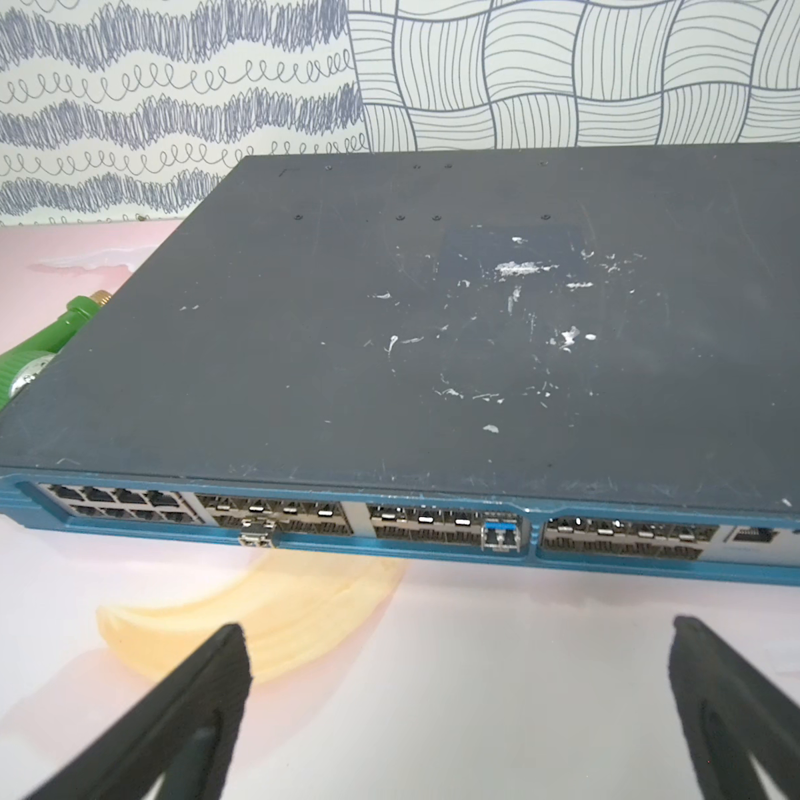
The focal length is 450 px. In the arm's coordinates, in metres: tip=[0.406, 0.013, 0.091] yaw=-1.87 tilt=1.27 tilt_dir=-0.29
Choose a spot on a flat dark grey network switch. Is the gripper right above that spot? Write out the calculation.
Flat dark grey network switch: pixel (513, 332)
Where the gripper would land: (469, 734)
Error right in the image ≈ 0.024 m
Error up in the image ≈ 0.138 m
Image right, in the arm's axes = (cos(yaw), sin(yaw)) = (cos(-1.87), sin(-1.87)) = (-0.295, -0.956)
Image up, in the arm's axes = (-sin(yaw), cos(yaw)) = (0.956, -0.295)
Move = error right × image right + error up × image up = 0.024 × (-0.295, -0.956) + 0.138 × (0.956, -0.295) = (0.125, -0.064) m
Goal = tip + move = (0.406, 0.013) + (0.125, -0.064) = (0.531, -0.051) m
Distance to move = √(0.125² + (-0.064)²) = 0.140 m
Lined up (within 0.02 m)? 0.140 ≥ 0.02, so no
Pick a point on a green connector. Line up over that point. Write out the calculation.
Green connector: pixel (9, 375)
Where the gripper would land: (469, 734)
Error right in the image ≈ -0.236 m
Error up in the image ≈ 0.138 m
Image right, in the arm's axes = (cos(yaw), sin(yaw)) = (cos(-1.87), sin(-1.87)) = (-0.295, -0.956)
Image up, in the arm's axes = (-sin(yaw), cos(yaw)) = (0.956, -0.295)
Move = error right × image right + error up × image up = -0.236 × (-0.295, -0.956) + 0.138 × (0.956, -0.295) = (0.202, 0.185) m
Goal = tip + move = (0.406, 0.013) + (0.202, 0.185) = (0.608, 0.198) m
Distance to move = √(0.202² + 0.185²) = 0.274 m
Lined up before the move (within 0.02 m)? 0.274 ≥ 0.02, so no
